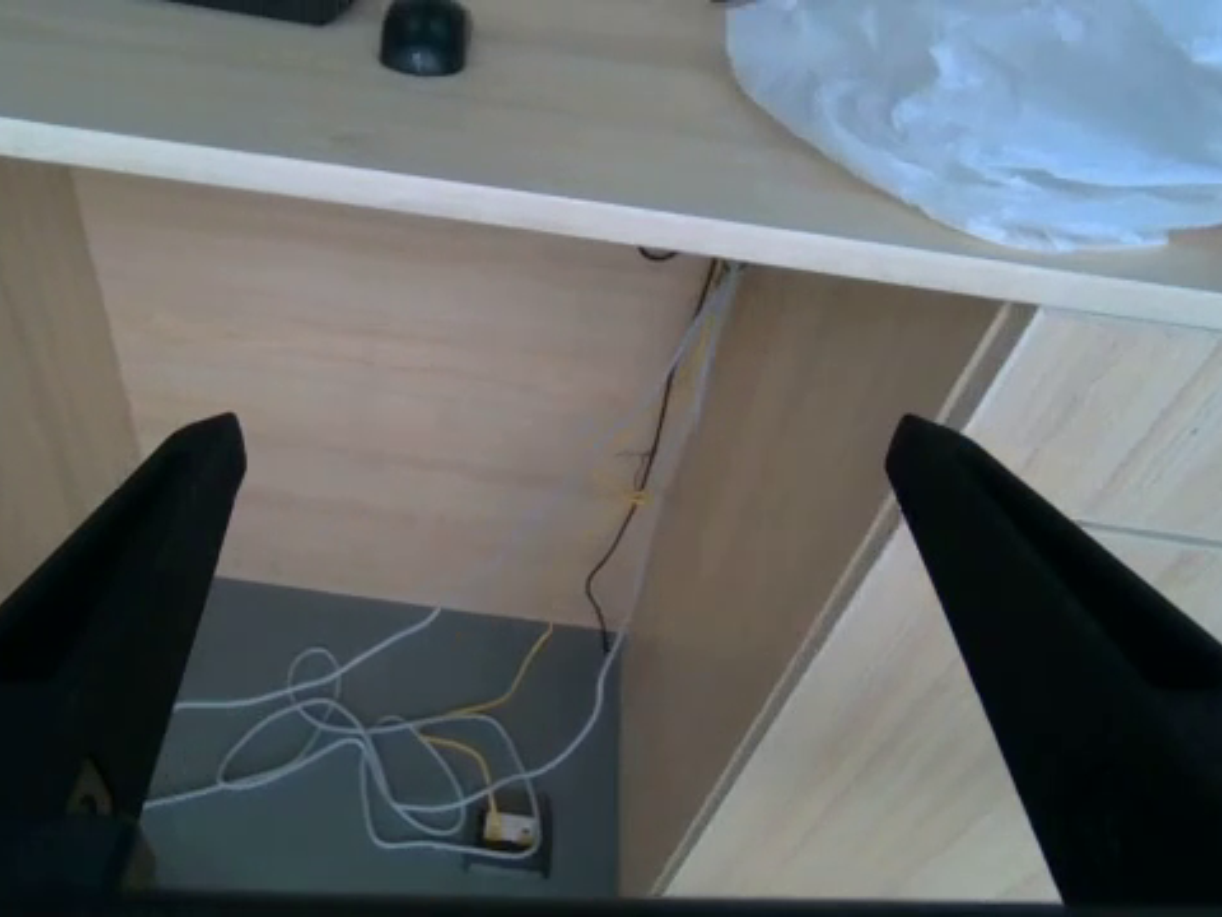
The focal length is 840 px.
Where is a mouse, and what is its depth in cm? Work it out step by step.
Location: (441, 54)
Opposite edges: (383, 38), (469, 38)
Size in the image = 469 - 383 = 86 px
True size ≈ 4.6 cm
Depth = focal length * true size / size in the image = 840 * 4.6 / 86 = 44.9 cm
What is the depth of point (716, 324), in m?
0.906
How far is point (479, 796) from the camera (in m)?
1.119
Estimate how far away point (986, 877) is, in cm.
79.6
